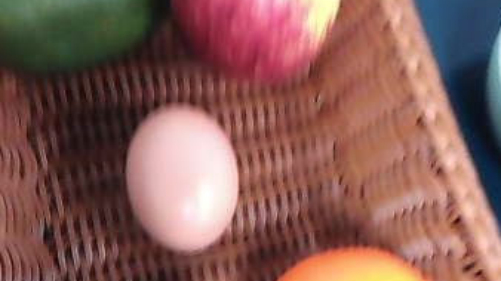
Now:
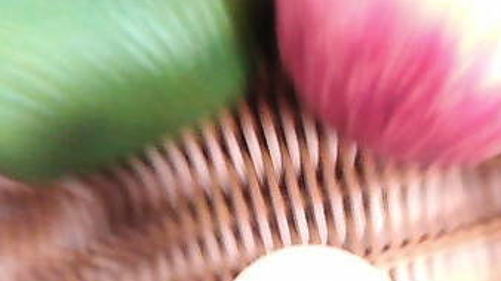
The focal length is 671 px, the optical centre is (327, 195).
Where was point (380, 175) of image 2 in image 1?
[232, 107]
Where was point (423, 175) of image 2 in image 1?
[258, 107]
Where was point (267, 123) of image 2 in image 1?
[160, 74]
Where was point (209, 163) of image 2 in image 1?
[122, 98]
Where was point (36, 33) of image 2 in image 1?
out of view
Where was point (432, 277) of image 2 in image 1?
[266, 167]
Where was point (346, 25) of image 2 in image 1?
out of view
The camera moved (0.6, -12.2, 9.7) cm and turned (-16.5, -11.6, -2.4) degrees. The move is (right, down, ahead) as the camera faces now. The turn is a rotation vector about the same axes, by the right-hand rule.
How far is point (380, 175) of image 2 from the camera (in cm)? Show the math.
In image 1: (232, 107)
Lens distortion: small
With the camera's turn undone = (232, 107) rotated by (16.5, 11.6, 2.4) degrees = (376, -104)
Shift in y = -104 - 175 = -279 px
Pixels from centre = -104 - 195 = -299 px
Depth = (focal length * move down - pixels from centre * move ahead) / shift = (671 * (-12.2) - (-299) * 9.7) / (-279) = (-8186.2 - (-2900.3)) / (-279) = -5285.9 / (-279) = 18.9 cm
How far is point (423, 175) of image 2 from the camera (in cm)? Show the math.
In image 1: (258, 107)
Lens distortion: small
With the camera's turn undone = (258, 107) rotated by (16.5, 11.6, 2.4) degrees = (404, -104)
Shift in y = -104 - 175 = -279 px
Pixels from centre = -104 - 195 = -299 px
Depth = (focal length * move down - pixels from centre * move ahead) / shift = (671 * (-12.2) - (-299) * 9.7) / (-279) = (-8186.2 - (-2900.3)) / (-279) = -5285.9 / (-279) = 18.9 cm
